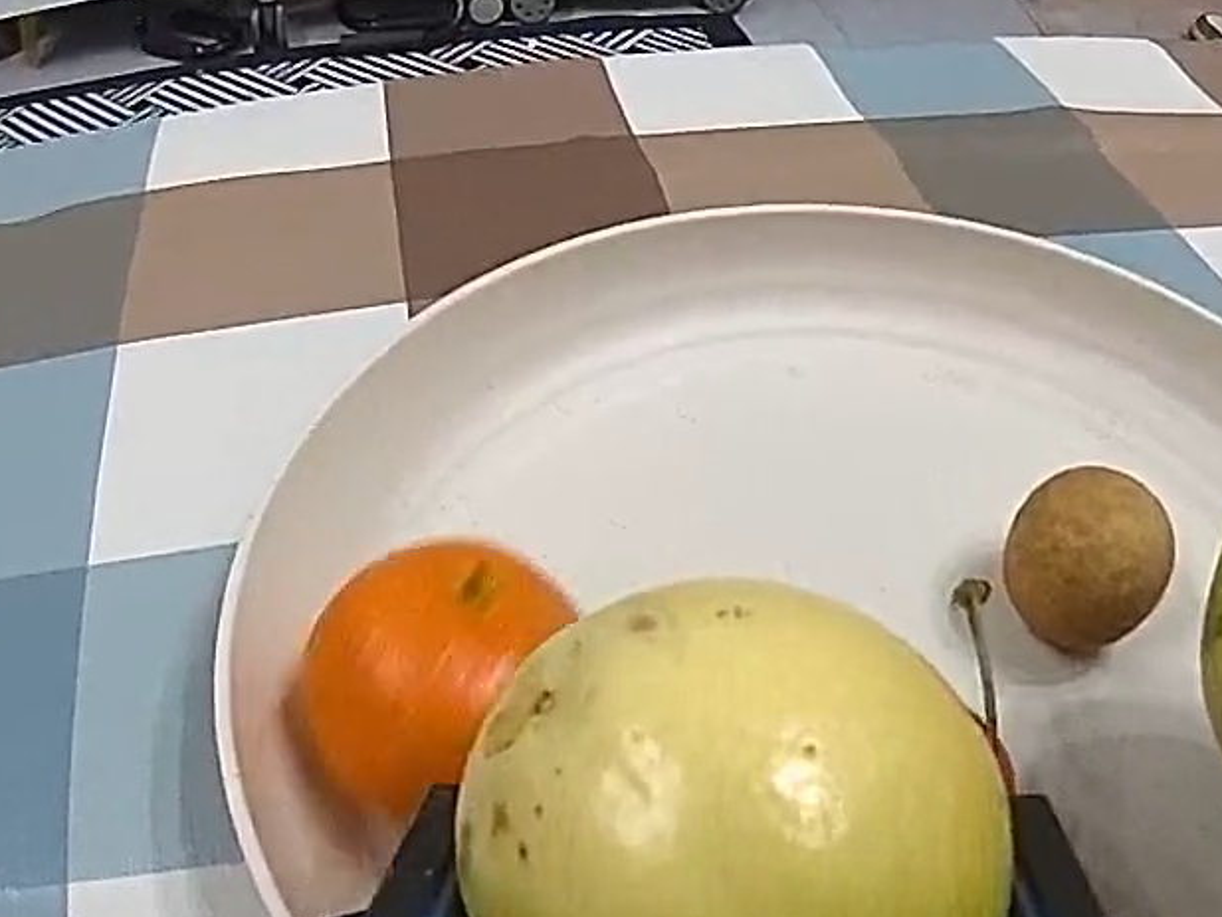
- Not the length, the width: how wide is the small brown round fruit near x=1092, y=543?
- 3.4 centimetres.
- How much is the distance from the small brown round fruit near x=1092, y=543 to the white plate near x=828, y=401?
- 7.5 centimetres.
